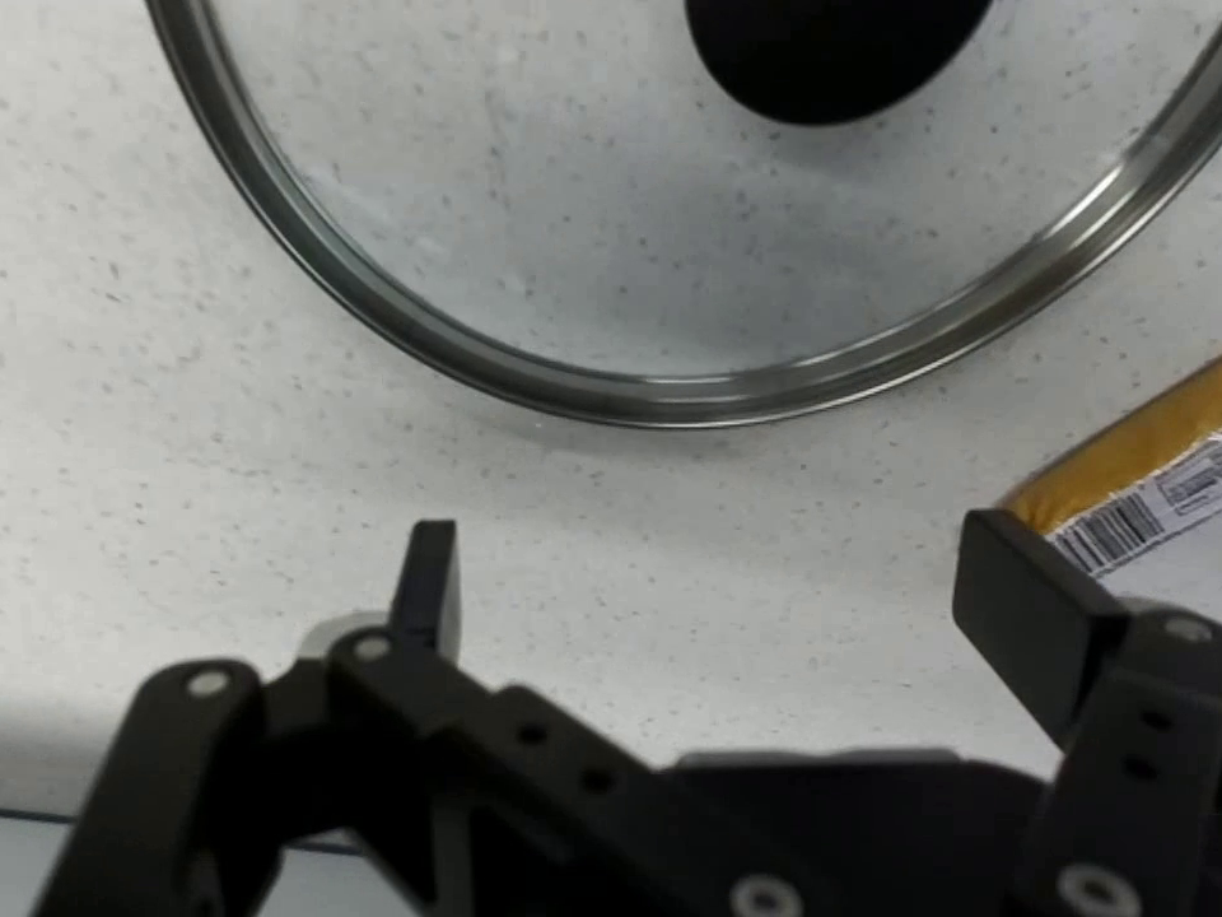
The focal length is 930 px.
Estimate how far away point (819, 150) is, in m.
0.255
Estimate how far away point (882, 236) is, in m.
0.271
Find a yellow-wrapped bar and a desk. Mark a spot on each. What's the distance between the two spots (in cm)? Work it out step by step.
Yellow-wrapped bar: pixel (1194, 447), depth ≈ 30.2 cm
Desk: pixel (31, 447), depth ≈ 30.0 cm
Gap across the image ≈ 37.5 cm
Depth gap = 30.2 - 30.0 = 0.2 cm
Straight-line distance = √(gap across the image² + depth gap²) = √(37.5² + 0.2²) = 37.5 cm
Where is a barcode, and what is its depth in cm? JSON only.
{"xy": [1111, 529], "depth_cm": 31.3}
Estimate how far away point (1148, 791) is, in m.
0.084
